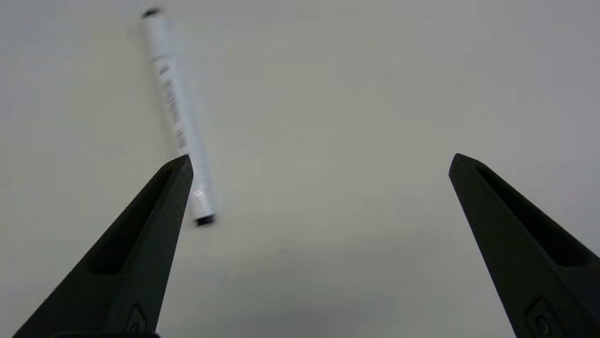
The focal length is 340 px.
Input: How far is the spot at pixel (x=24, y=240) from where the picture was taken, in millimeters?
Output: 220
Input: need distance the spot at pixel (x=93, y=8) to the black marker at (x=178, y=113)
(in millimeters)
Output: 106
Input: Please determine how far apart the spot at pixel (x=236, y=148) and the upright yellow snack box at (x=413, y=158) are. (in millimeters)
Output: not in this picture
